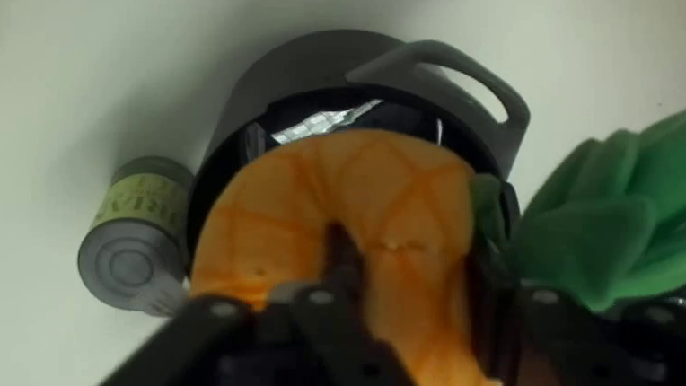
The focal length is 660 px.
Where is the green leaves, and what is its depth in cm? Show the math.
Position in the image: (652, 199)
Endpoints: (629, 131), (681, 285)
Span in the image = √((681 - 629)² + (285 - 131)²) = 163 px
Actual span ≈ 3.5 cm
Distance from the camera = focal length · actual span / span in the image = 660 · 3.5 / 163 = 14.2 cm
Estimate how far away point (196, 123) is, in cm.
30.7
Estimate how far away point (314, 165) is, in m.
0.17
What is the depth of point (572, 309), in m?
0.12
